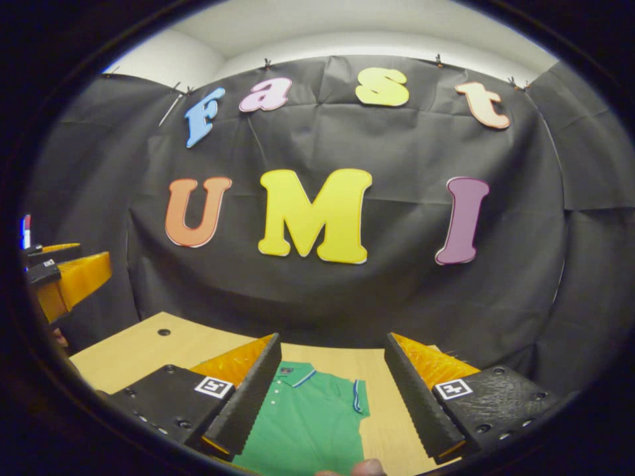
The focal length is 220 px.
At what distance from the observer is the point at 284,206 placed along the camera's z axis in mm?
664

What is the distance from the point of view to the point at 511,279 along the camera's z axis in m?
0.496

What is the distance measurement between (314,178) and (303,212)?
131 millimetres

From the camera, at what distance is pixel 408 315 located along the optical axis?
2.074 ft

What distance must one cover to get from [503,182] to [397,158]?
0.422 meters

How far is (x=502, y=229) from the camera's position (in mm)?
521

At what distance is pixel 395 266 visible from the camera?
600mm

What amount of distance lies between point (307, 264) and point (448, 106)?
0.925 meters

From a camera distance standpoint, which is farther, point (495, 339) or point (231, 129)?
point (231, 129)

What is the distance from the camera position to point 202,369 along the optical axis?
0.079 meters

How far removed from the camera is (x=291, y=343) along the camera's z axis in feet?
2.269

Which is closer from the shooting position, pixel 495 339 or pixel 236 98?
pixel 495 339

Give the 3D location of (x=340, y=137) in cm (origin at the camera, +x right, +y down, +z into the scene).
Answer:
(7.1, -39.3, 64.9)

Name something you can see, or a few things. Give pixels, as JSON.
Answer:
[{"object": "table", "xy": [135, 350]}]

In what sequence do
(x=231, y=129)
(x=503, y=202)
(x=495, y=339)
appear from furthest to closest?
(x=231, y=129)
(x=503, y=202)
(x=495, y=339)

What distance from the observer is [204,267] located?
2.327ft

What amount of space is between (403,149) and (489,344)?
0.829m

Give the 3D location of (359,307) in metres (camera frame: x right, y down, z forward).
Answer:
(0.135, 0.257, 0.650)
